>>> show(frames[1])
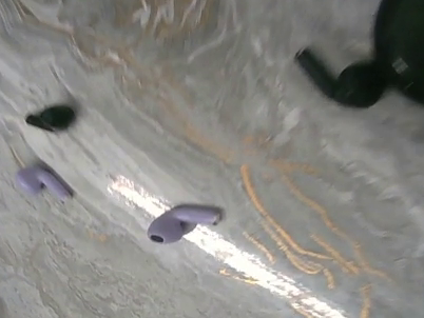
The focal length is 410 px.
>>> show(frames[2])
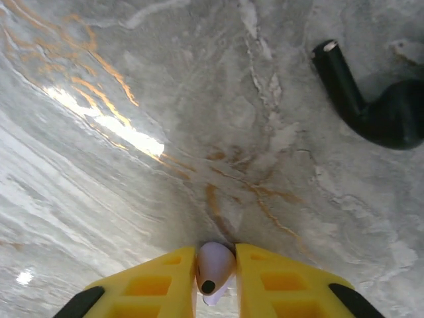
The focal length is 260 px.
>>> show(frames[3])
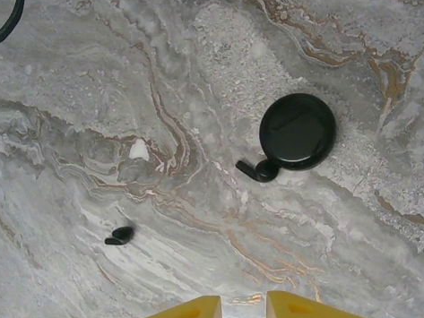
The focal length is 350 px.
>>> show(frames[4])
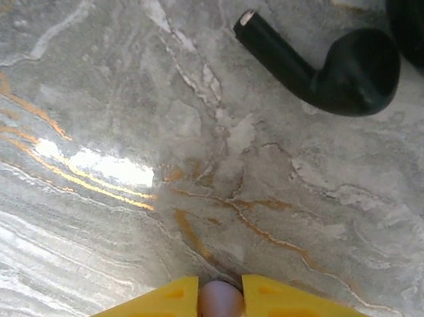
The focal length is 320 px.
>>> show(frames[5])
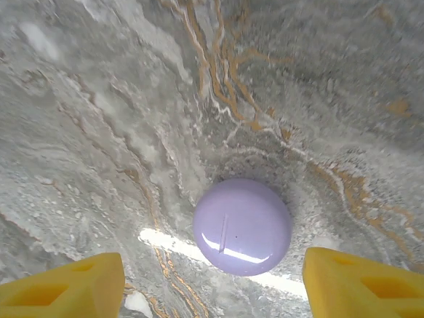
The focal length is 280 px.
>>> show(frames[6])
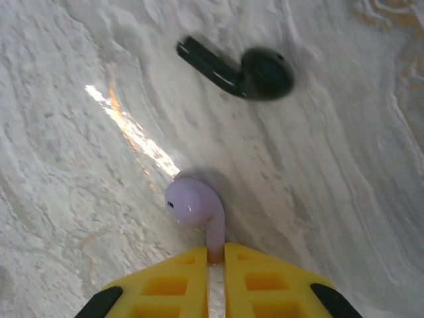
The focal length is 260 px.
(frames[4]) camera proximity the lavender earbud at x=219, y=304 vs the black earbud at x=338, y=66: black earbud
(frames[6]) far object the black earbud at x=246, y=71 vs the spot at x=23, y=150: spot at x=23, y=150
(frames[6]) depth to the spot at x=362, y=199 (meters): 0.080
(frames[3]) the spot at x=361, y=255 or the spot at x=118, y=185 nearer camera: spot at x=361, y=255
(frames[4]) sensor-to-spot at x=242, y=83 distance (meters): 0.069
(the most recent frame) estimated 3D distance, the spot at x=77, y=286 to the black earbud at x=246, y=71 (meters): 0.111
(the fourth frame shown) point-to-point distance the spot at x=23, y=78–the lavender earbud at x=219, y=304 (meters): 0.076
